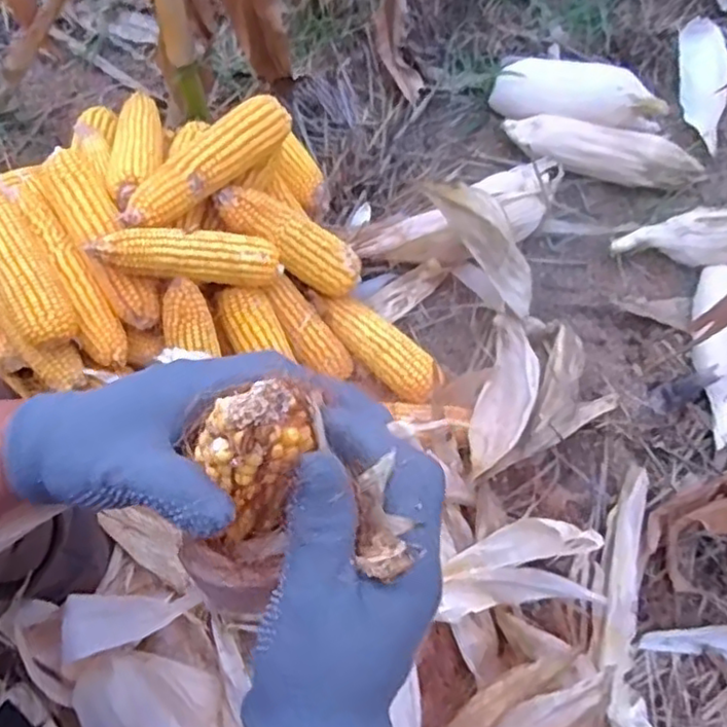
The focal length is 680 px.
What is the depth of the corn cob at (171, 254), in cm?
70.4
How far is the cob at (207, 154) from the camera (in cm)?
73.2
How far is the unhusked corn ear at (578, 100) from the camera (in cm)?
94.2
